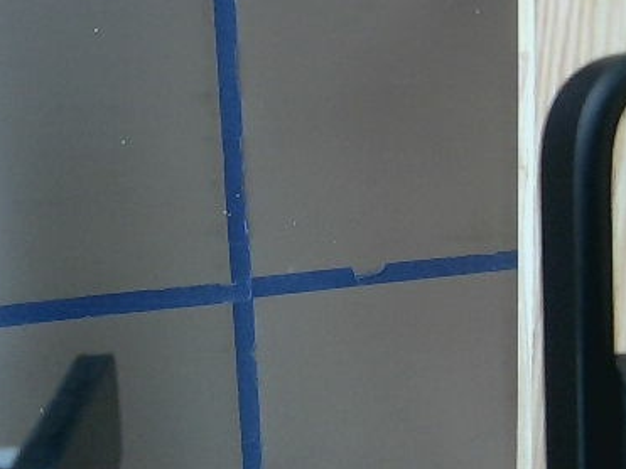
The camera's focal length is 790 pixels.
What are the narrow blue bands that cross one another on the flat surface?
They appear to be strips of blue tape or painted lines.
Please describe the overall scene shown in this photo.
The photo shows a flat, greyish-brown surface divided by crossing blue lines, with a few small pale specks scattered across it. A pale wooden edge runs along the right side, partly covered by a smooth black object with a rounded end. A blurred dark shape appears in the lower left corner.
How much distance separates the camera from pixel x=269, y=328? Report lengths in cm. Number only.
37.7
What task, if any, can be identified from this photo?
No clear task is visible.
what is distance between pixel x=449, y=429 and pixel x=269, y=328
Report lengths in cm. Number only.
10.9
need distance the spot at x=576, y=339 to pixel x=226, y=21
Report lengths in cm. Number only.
25.0
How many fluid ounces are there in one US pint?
16 fluid ounces
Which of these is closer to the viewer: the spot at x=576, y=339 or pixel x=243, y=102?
spot at x=576, y=339
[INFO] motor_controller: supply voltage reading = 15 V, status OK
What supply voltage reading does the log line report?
The log line reports a supply voltage reading of 15 V.
